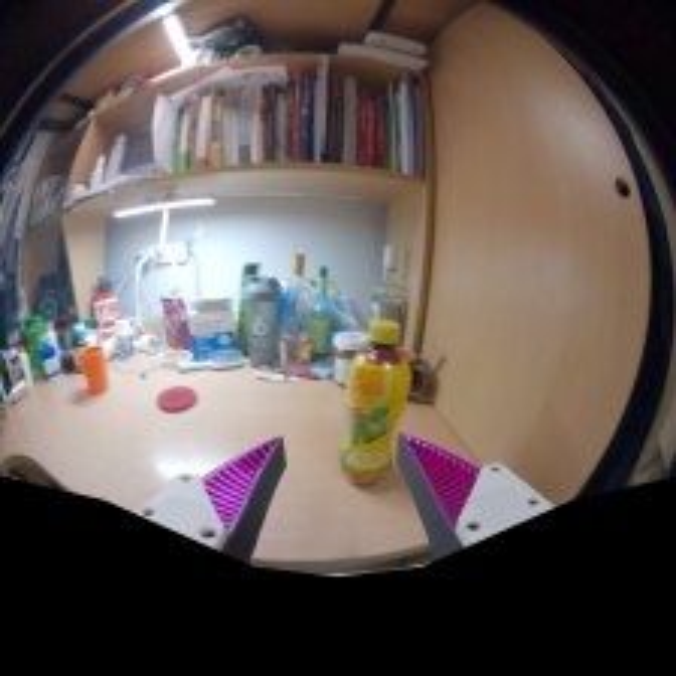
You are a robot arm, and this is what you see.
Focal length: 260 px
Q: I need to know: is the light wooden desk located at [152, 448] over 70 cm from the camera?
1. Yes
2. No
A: 2
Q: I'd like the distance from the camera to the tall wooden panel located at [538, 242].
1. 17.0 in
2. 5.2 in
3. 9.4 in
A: 3
